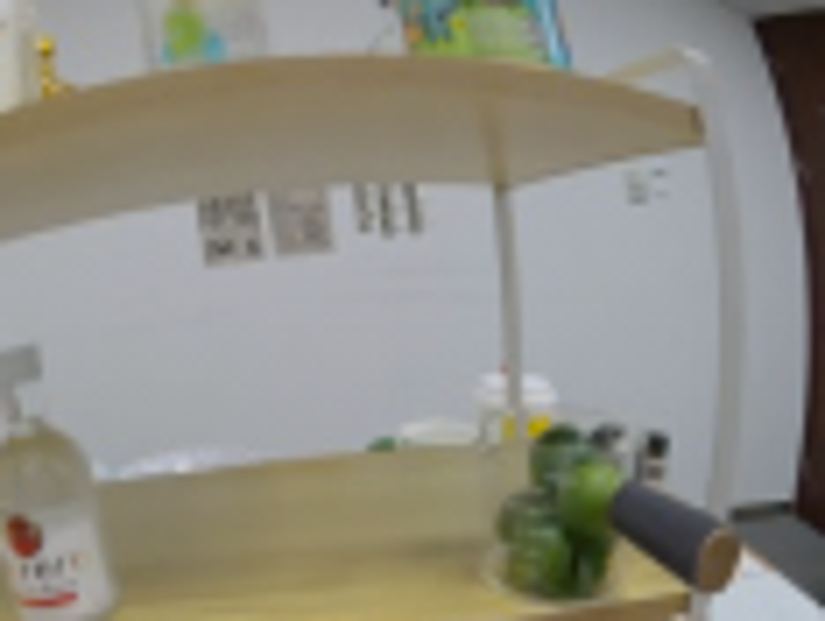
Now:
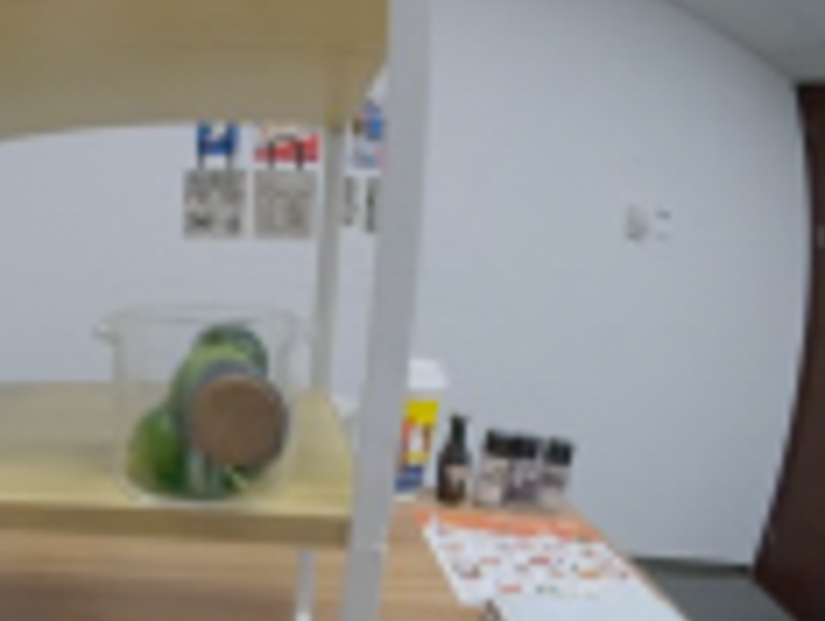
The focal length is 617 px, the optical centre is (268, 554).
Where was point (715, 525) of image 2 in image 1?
[754, 469]
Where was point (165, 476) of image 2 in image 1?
[561, 584]
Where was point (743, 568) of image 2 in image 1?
[786, 504]
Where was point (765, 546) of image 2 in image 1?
[802, 482]
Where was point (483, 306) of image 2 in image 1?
hidden
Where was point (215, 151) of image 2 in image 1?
hidden
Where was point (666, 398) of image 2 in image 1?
[692, 354]
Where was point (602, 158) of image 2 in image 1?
hidden
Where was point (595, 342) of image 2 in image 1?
[619, 310]
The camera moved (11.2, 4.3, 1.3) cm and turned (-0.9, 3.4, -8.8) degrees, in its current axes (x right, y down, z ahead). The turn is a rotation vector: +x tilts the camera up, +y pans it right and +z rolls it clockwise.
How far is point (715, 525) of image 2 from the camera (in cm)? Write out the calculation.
Same point in image 1: (754, 469)
Lens distortion: too large to triangulate
Estimated depth ≈ 220.7 cm
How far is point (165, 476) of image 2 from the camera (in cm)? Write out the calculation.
Same point in image 1: (561, 584)
Lens distortion: too large to triangulate
Estimated depth ≈ 17.8 cm
